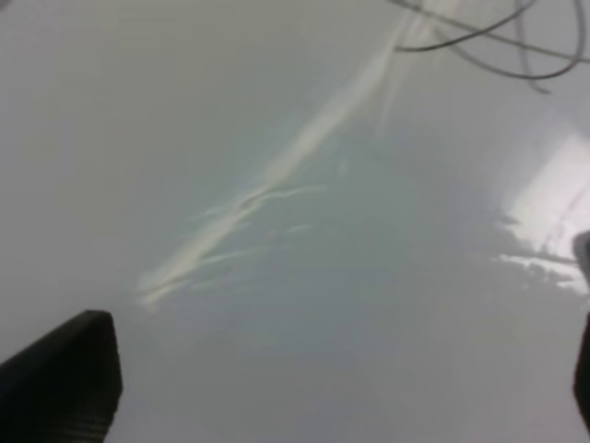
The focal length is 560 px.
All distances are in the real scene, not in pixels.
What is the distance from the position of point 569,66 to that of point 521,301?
139 millimetres

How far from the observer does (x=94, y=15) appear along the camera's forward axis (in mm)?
318

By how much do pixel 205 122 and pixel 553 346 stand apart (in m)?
0.221

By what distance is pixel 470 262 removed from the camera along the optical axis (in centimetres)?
30.2

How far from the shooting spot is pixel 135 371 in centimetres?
28.3

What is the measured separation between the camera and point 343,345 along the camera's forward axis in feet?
0.954

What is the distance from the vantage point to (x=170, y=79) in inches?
12.32

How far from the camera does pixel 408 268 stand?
0.300m

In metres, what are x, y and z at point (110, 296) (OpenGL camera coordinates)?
(-0.094, -0.040, -0.289)

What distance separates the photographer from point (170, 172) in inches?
11.93

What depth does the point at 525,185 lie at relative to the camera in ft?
1.023

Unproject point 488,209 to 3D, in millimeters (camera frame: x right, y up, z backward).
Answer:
(106, 5, -308)

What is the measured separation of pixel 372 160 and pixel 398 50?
0.067 meters

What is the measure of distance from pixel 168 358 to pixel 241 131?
0.126 meters

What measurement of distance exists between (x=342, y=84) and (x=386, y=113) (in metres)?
0.030

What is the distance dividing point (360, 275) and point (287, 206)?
0.177ft

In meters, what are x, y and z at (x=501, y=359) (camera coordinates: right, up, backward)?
(0.108, -0.073, -0.294)

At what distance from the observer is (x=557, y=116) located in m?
0.320
